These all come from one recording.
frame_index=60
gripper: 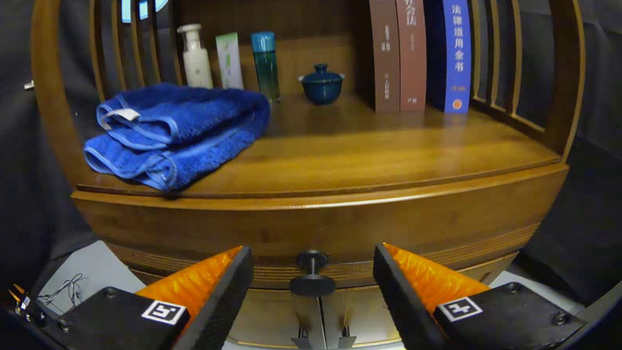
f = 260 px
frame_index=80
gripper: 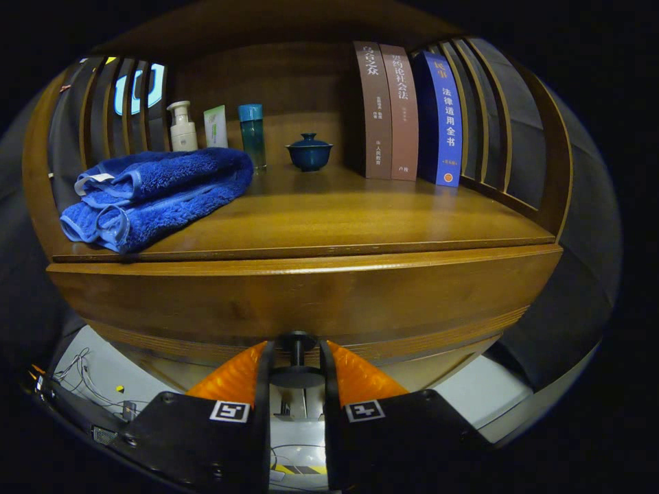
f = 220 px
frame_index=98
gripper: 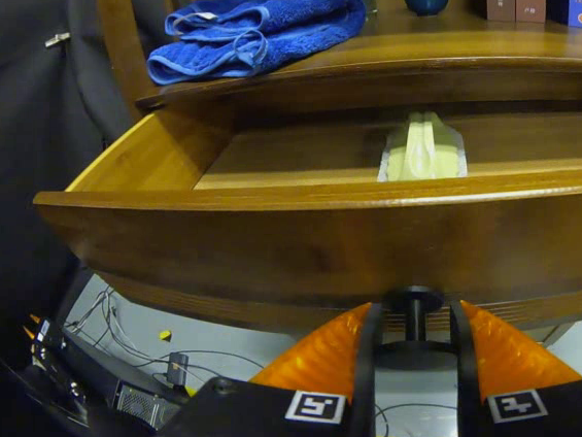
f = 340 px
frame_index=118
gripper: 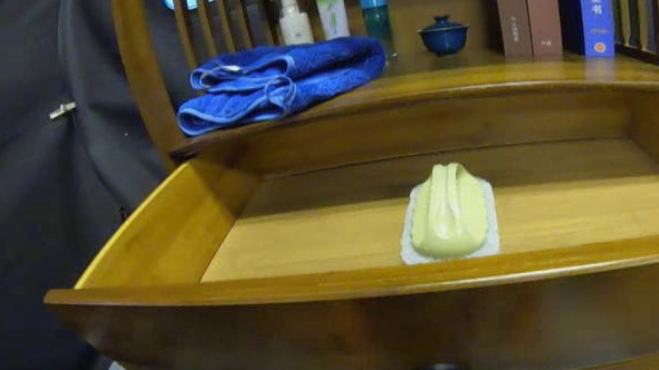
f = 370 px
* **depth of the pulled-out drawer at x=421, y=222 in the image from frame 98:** 10.3 cm.
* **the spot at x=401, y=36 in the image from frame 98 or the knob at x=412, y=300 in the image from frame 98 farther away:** The spot at x=401, y=36 in the image from frame 98.
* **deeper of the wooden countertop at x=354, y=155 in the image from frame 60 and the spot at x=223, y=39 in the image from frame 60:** The spot at x=223, y=39 in the image from frame 60.
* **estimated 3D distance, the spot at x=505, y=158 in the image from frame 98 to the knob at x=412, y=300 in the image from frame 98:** 21.1 cm.
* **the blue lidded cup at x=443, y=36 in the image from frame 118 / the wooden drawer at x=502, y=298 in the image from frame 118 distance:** 44.2 cm.
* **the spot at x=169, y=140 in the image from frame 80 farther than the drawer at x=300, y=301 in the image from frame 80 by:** 19.5 cm.
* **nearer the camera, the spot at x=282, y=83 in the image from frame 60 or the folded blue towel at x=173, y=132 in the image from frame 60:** The folded blue towel at x=173, y=132 in the image from frame 60.
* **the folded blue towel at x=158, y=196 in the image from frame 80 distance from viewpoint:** 13.0 cm.
